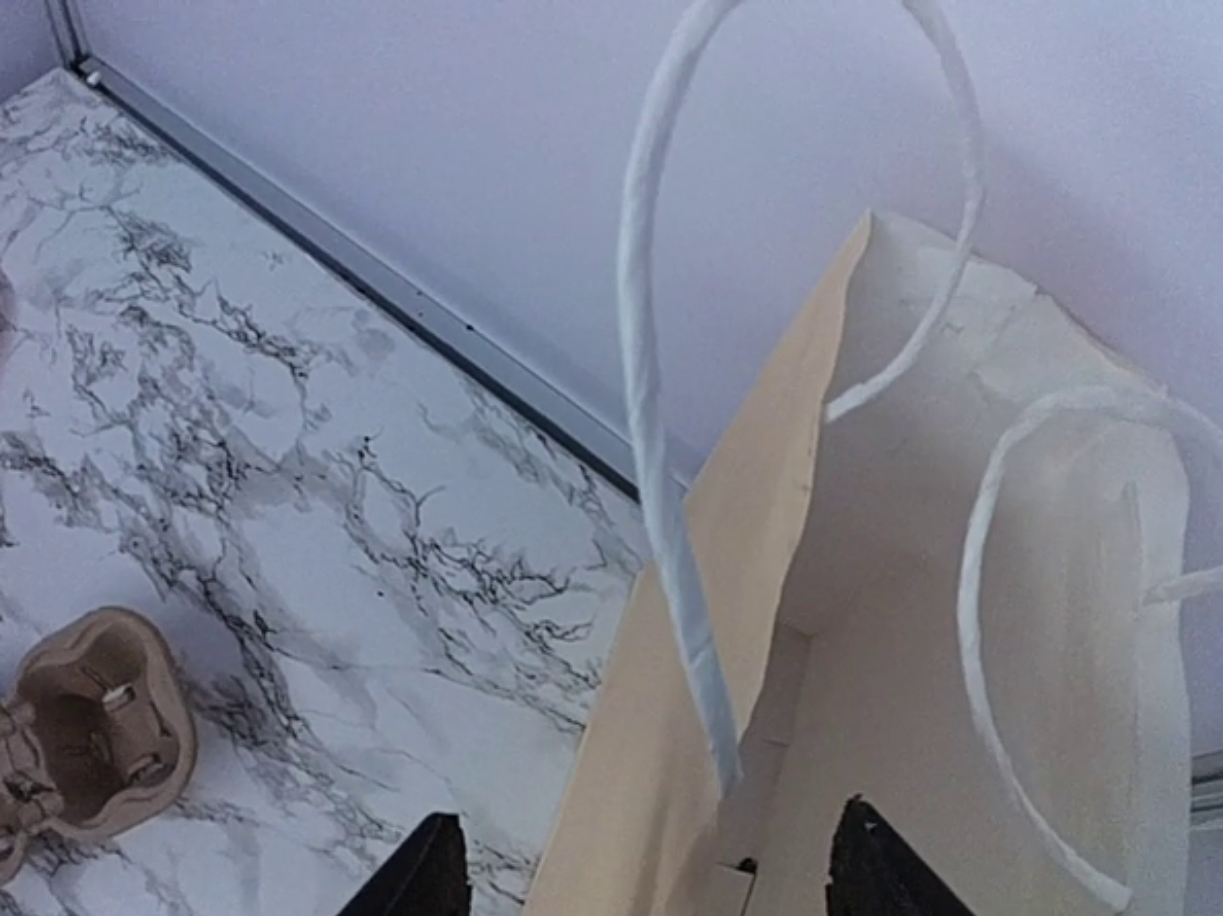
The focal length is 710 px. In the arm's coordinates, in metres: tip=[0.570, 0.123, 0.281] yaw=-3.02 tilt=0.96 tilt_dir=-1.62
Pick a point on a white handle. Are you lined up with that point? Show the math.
White handle: pixel (1201, 431)
Going straight down, the gripper lands at: (522, 835)
Error right in the image ≈ 0.214 m
Error up in the image ≈ 0.115 m
Image right, in the arm's axes = (cos(yaw), sin(yaw)) = (cos(-3.02), sin(-3.02)) = (-0.993, -0.121)
Image up, in the arm's axes = (-sin(yaw), cos(yaw)) = (0.121, -0.993)
Move = error right × image right + error up × image up = 0.214 × (-0.993, -0.121) + 0.115 × (0.121, -0.993) = (-0.199, -0.140) m
Goal = tip + move = (0.570, 0.123) + (-0.199, -0.140) = (0.371, -0.017) m
Length of the move = √((-0.199)² + (-0.140)²) = 0.243 m
Lined up (within 0.02 m)? 0.243 ≥ 0.02, so no
